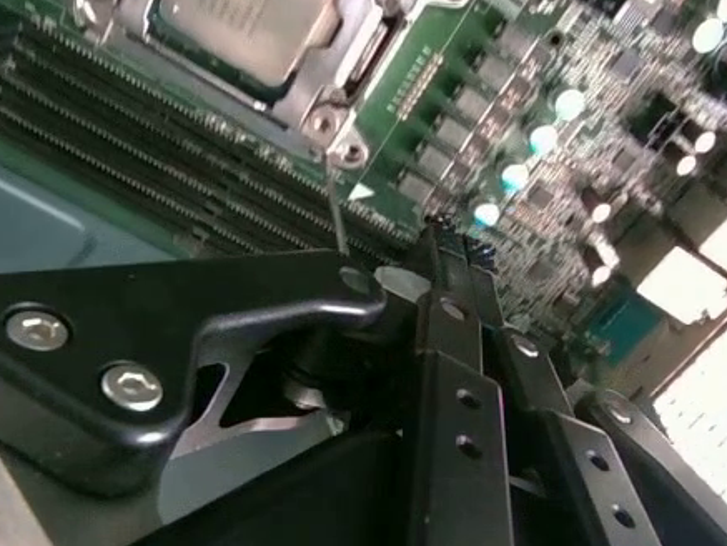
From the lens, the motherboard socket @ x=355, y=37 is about 7 in away.
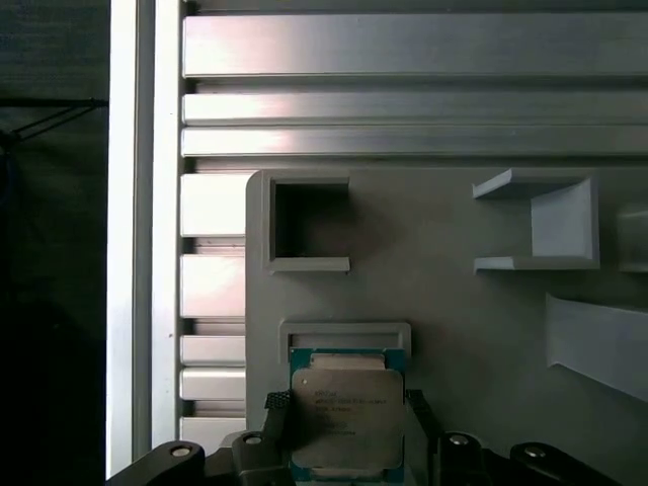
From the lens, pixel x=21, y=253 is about 41 in away.
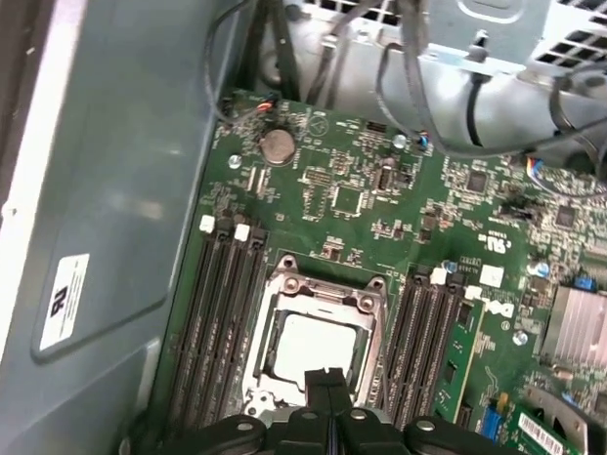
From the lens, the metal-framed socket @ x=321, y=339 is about 9 in away.
